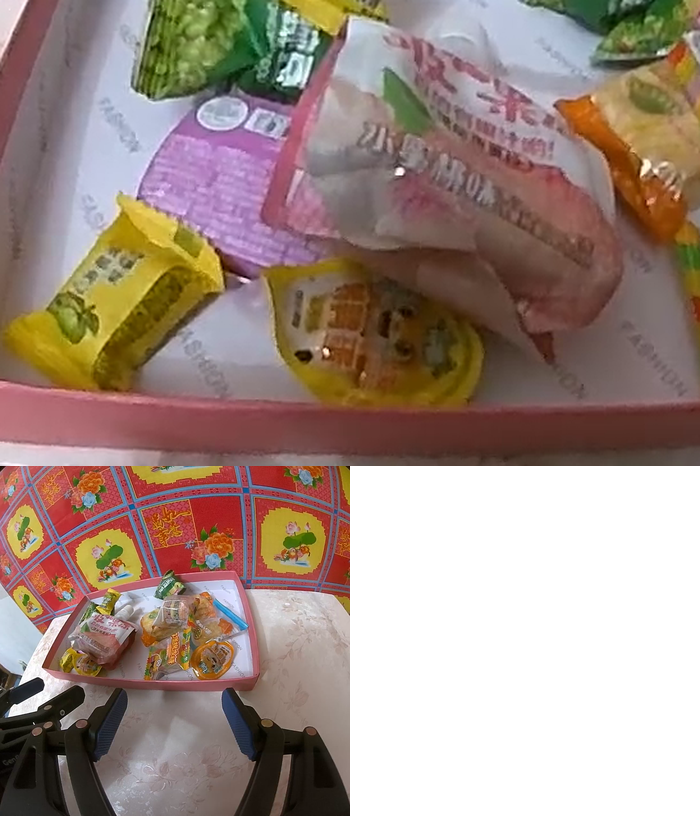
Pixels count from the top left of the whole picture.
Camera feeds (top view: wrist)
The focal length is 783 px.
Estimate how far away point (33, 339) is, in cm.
16.3
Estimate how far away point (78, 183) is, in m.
0.198
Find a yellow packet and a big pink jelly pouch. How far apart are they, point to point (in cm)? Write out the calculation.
Yellow packet: at (115, 311), depth ≈ 15.7 cm
Big pink jelly pouch: at (439, 191), depth ≈ 14.1 cm
Gap across the image ≈ 6.7 cm
Depth gap = 15.7 − 14.1 = 1.6 cm
Straight-line distance = √(gap across the image² + depth gap²) = √(6.7² + 1.6²) = 6.9 cm
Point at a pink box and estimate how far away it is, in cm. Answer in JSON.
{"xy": [466, 419], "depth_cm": 13.7}
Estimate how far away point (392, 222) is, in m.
0.143
